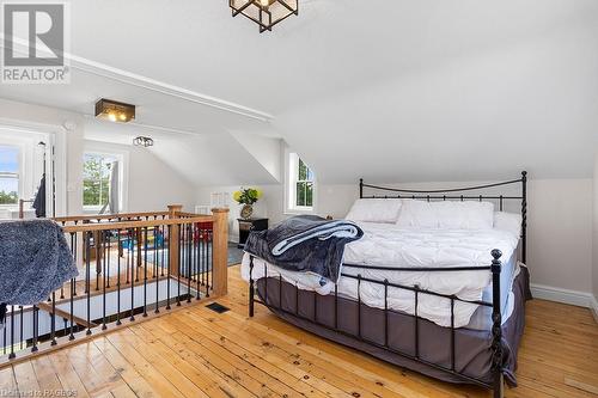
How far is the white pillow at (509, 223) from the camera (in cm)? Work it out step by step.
Edges: (493, 223), (521, 223)
Real size ≈ 28.1 cm
Apparent size = 521 - 493 = 28 px
Focal length ≈ 290 px
Distance = focal length × real size / apparent size = 290 × 28.1 / 28 = 291.0 cm
